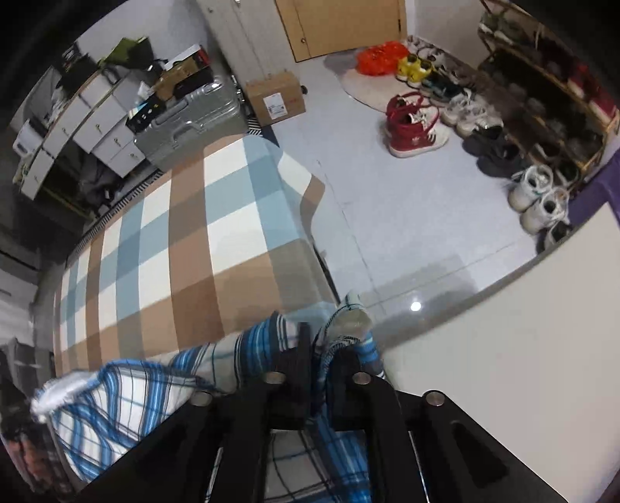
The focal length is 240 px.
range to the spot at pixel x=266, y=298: 7.6 inches
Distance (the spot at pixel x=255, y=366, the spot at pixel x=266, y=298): 2.7 inches
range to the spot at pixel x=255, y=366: 5.4 inches
